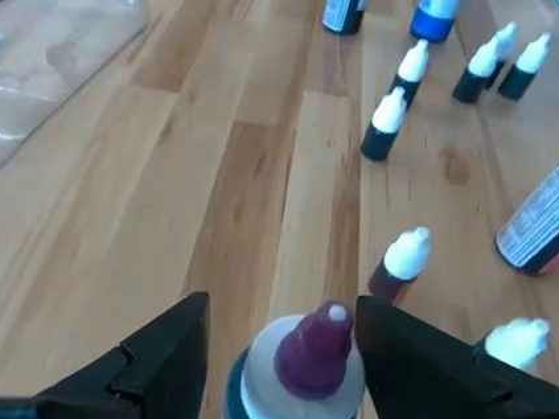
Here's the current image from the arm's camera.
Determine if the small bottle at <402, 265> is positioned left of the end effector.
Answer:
no
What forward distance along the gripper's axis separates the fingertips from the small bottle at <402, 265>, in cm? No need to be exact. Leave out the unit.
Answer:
8
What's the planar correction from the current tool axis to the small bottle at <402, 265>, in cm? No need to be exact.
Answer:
6 right, 2 down
